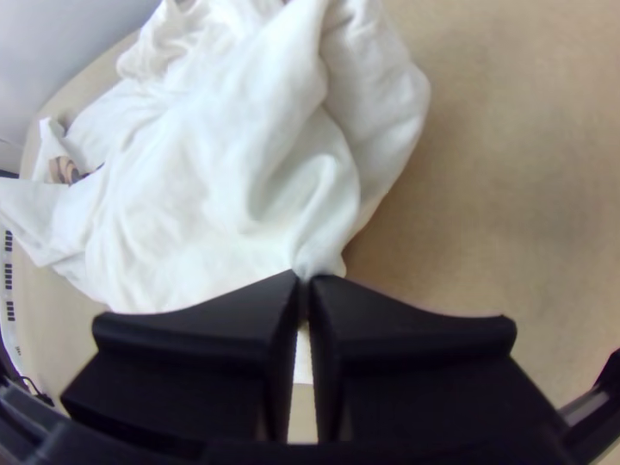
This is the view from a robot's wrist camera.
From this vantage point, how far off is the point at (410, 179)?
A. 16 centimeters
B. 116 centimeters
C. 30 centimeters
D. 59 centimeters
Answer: A.
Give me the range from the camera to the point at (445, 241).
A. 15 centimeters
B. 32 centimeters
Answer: A.
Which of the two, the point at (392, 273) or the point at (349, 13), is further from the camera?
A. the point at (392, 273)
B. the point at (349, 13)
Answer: A.
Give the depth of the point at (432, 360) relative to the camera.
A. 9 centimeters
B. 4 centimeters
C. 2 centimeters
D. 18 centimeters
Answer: B.
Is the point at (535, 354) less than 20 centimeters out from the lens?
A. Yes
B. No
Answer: A.
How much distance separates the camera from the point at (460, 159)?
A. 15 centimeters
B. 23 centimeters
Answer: A.
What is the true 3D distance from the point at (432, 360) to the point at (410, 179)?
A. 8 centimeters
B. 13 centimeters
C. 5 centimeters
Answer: B.
